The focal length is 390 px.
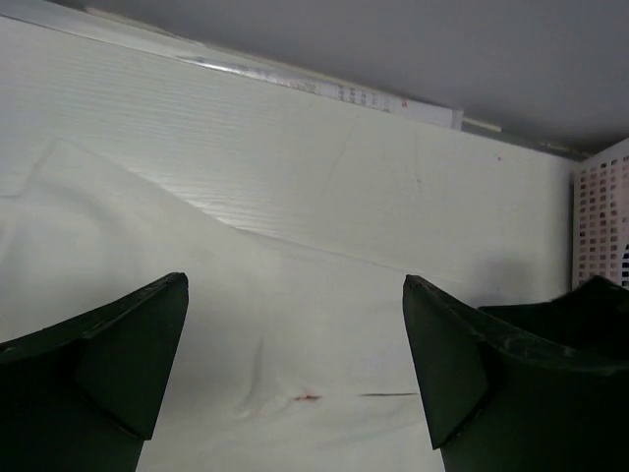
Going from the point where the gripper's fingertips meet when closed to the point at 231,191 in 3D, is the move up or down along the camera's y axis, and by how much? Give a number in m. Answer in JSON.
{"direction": "up", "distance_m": 0.056}

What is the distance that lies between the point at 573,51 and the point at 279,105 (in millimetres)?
256

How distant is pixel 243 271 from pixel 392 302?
15.3cm

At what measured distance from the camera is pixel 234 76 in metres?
0.319

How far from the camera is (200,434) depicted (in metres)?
0.291

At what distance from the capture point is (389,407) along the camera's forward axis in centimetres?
36.9

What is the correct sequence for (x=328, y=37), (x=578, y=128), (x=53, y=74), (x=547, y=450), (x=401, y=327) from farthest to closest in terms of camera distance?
(x=578, y=128) → (x=401, y=327) → (x=328, y=37) → (x=53, y=74) → (x=547, y=450)

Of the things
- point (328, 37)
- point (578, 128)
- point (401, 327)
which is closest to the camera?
point (328, 37)

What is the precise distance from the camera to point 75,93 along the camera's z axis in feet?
0.877

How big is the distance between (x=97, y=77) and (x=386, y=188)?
0.261 metres

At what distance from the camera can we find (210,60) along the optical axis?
31.5 cm

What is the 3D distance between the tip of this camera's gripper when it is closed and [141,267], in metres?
0.174

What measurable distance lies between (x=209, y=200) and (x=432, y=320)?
22.9cm

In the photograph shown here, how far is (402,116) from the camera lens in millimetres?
405

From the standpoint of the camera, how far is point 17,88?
25.3 cm

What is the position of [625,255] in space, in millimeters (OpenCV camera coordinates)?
(356, 17, 427)

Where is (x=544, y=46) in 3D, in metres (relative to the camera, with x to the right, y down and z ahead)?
(0.200, -0.162, 0.320)

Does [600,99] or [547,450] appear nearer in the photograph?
[547,450]

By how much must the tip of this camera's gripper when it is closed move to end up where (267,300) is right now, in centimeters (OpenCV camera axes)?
(-2.7, 3.4, 17.1)

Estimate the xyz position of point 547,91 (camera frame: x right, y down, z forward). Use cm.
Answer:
(25.0, -15.3, 39.5)

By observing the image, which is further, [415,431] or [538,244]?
[538,244]

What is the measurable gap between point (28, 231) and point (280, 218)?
17.9 centimetres

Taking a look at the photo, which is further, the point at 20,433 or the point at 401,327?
the point at 401,327

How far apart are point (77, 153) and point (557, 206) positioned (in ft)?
1.783

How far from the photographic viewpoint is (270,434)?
1.036ft

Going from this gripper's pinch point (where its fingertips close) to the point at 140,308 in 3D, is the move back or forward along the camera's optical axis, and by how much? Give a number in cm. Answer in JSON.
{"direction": "back", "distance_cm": 4.0}

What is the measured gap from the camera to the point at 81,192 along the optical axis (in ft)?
0.870
